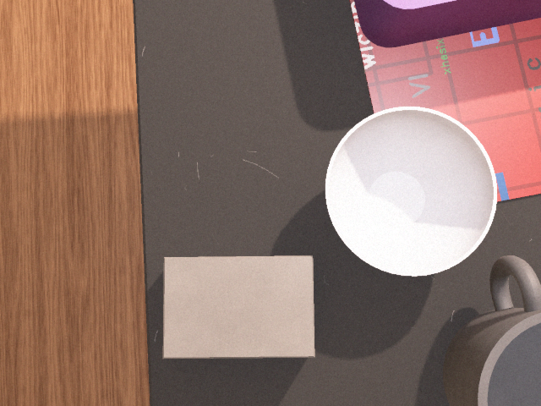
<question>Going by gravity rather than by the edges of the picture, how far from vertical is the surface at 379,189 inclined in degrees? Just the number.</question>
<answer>90</answer>
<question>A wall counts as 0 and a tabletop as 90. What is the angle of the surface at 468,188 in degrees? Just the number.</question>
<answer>33</answer>
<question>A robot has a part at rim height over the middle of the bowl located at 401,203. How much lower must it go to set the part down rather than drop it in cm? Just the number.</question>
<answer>4</answer>
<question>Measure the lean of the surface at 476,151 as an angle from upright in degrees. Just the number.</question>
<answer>12</answer>
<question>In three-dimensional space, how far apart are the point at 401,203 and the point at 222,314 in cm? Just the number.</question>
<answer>13</answer>
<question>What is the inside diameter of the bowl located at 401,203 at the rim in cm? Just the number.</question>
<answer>9</answer>
